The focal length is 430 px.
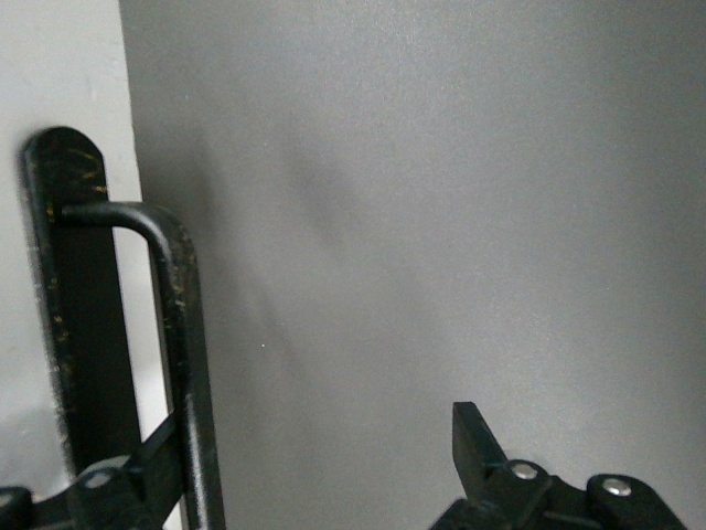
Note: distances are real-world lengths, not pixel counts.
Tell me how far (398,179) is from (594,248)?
0.421ft

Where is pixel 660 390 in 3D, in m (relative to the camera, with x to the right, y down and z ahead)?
(0.199, 0.079, 0.277)

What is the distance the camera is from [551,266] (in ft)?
0.88

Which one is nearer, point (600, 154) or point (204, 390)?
point (204, 390)

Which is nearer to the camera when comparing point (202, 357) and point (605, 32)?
point (202, 357)

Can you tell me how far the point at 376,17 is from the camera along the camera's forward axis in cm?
24.6

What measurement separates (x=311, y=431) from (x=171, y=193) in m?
0.19

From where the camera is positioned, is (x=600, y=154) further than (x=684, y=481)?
No

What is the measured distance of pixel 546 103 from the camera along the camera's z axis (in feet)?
0.82

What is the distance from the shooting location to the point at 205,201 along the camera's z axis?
27.3cm

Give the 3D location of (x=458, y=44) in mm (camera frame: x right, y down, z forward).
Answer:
(59, -130, 246)

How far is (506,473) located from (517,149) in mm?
202

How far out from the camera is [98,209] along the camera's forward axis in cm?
12.3

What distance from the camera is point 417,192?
26.4 centimetres

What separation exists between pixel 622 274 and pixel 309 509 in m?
0.27

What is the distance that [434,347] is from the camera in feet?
0.92

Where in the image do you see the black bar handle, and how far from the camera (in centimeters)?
(181,330), 11.6 centimeters

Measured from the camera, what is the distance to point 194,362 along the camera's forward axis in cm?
12.0
